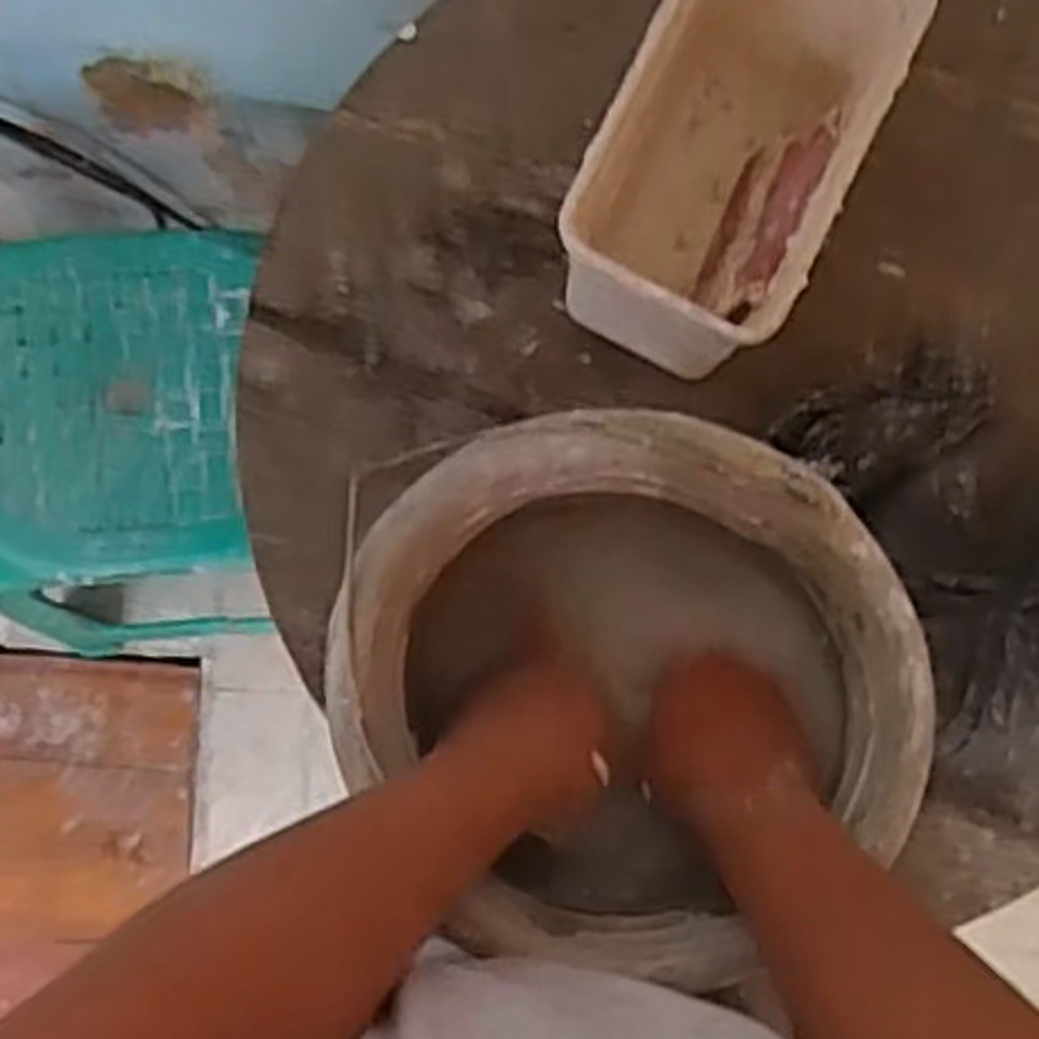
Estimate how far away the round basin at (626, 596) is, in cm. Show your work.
Edge pixels: (322, 701), (933, 701)
Physical size ≈ 28.8 cm
Apparent size = 933 - 322 = 611 px
Focal length ≈ 1280 px
Depth = focal length · physical size / apparent size = 1280 · 28.8 / 611 = 60.3 cm
